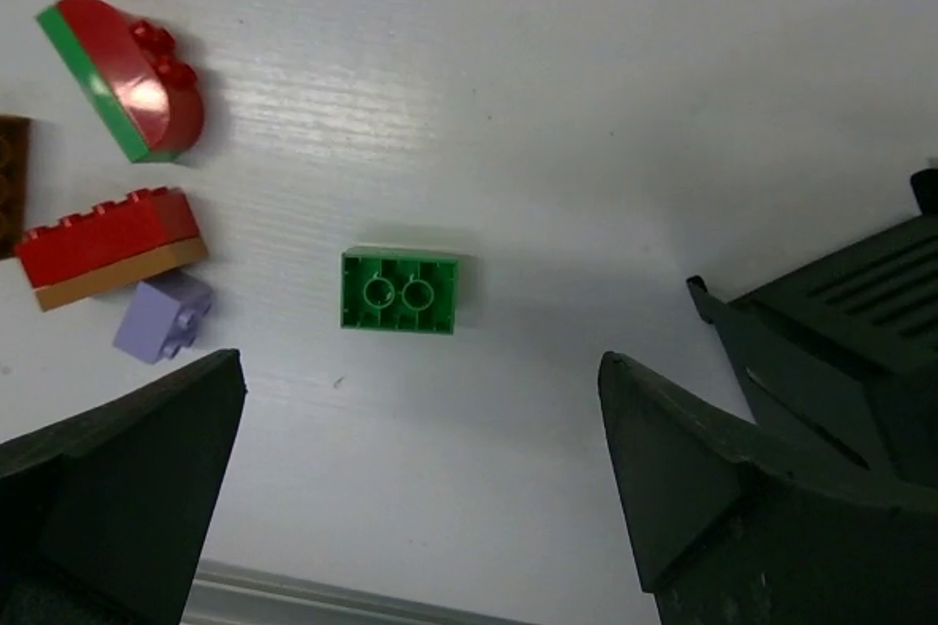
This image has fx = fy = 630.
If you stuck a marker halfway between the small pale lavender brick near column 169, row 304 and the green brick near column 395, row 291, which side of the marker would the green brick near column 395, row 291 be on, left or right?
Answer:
right
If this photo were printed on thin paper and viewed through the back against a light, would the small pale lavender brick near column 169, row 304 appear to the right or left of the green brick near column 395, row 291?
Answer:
right
